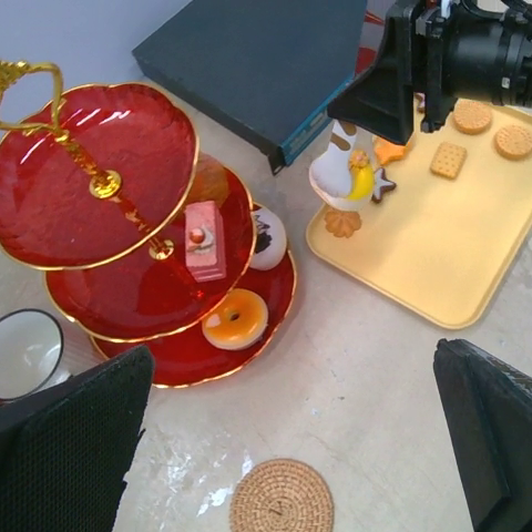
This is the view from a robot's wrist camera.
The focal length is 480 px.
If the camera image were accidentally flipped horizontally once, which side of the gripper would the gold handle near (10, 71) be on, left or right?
right
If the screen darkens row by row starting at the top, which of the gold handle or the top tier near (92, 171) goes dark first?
the gold handle
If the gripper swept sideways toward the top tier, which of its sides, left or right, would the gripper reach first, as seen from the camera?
right
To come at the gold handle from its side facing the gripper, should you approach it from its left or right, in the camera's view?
right
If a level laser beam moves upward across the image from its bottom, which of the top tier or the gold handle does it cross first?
the top tier
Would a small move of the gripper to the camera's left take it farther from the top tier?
no
